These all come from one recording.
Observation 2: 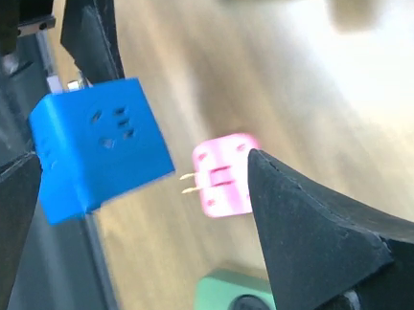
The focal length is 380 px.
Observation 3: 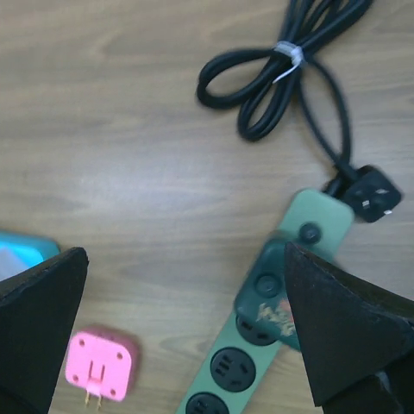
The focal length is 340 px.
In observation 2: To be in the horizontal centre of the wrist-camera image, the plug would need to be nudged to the right.
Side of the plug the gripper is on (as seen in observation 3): left
